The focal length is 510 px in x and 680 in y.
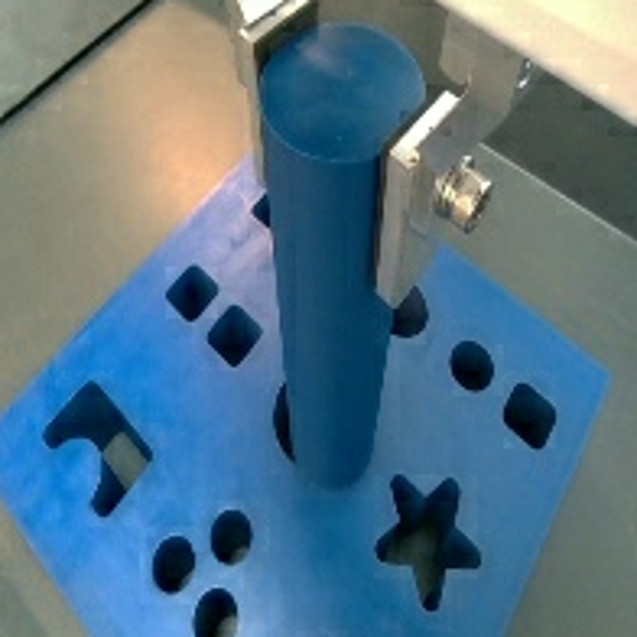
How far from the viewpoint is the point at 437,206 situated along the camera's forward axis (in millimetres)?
115

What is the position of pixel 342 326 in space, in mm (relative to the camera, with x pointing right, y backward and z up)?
(7, -146, -2)

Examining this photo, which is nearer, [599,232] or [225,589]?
[225,589]

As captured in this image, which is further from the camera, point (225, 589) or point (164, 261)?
point (164, 261)

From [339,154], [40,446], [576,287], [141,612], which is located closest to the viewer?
[339,154]

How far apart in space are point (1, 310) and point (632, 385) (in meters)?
0.408

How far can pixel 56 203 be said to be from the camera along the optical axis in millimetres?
374

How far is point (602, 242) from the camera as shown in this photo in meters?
0.362

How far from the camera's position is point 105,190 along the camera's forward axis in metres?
0.380

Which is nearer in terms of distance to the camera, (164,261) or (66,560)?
(66,560)

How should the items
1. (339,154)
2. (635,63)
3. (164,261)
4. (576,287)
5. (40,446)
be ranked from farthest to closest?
(576,287), (164,261), (40,446), (339,154), (635,63)

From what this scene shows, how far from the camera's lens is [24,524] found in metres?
0.224

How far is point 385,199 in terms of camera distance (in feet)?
0.382

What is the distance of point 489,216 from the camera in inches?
14.60

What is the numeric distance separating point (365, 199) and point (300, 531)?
143mm

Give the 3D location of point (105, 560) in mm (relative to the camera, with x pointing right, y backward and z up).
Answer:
(-93, -218, -79)

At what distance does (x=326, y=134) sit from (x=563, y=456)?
19.1 cm

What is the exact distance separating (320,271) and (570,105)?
0.953 ft

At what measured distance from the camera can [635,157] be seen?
336mm

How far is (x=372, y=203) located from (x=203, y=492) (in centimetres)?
15.3

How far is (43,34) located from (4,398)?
0.816 ft

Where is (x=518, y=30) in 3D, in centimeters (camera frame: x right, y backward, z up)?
(3.2, -8.1, 3.4)

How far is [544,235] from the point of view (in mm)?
364
